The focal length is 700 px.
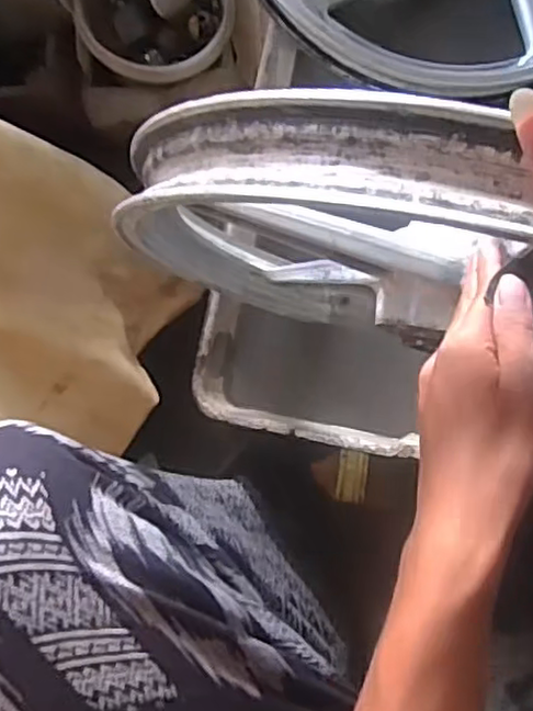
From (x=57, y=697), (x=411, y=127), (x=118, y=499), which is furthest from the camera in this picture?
(x=118, y=499)

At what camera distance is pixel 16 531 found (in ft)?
1.096

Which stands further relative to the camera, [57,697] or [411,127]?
[57,697]

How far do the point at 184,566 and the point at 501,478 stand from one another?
18.4 cm

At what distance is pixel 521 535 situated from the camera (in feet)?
2.190

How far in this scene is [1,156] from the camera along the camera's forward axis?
59.4 centimetres

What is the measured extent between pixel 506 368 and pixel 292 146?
14.1 centimetres

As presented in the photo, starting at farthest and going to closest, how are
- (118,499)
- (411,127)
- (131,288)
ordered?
(131,288) → (118,499) → (411,127)

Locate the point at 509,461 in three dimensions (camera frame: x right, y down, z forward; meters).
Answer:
(0.106, 0.045, 0.294)

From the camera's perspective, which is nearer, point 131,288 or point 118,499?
point 118,499

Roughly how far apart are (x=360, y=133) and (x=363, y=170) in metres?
0.016

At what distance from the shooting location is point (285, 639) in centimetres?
42.9

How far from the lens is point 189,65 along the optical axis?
0.696 metres

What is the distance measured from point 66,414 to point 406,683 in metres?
0.445

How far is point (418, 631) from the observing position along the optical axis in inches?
11.47

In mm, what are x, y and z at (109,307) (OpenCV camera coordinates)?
(-141, -47, 691)

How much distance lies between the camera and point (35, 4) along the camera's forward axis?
687 mm

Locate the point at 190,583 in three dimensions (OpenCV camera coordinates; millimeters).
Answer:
(-37, 118, 387)

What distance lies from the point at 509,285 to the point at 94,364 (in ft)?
1.324

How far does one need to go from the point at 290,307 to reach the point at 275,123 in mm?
357

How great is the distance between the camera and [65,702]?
0.341m

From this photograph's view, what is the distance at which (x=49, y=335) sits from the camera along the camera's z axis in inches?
26.69

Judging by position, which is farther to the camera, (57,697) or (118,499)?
(118,499)
